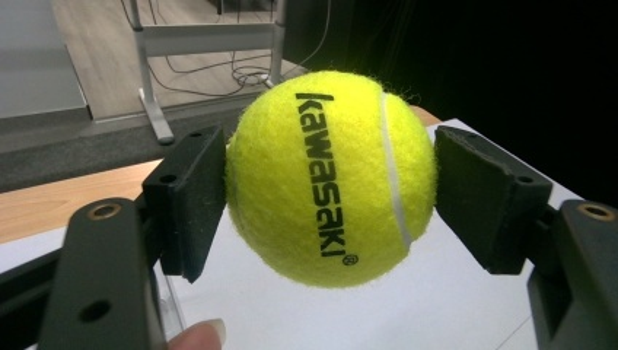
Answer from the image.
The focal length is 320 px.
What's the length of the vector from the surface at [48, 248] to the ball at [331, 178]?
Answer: It comes to 34.0 centimeters.
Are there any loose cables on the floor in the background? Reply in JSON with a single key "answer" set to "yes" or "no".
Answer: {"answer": "yes"}
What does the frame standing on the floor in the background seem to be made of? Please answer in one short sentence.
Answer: It seems to be made of painted metal.
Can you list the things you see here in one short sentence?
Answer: I can see a tennis ball, black gripper jaws, a fingertip, a table with a white surface on it, a grey frame and some cables.
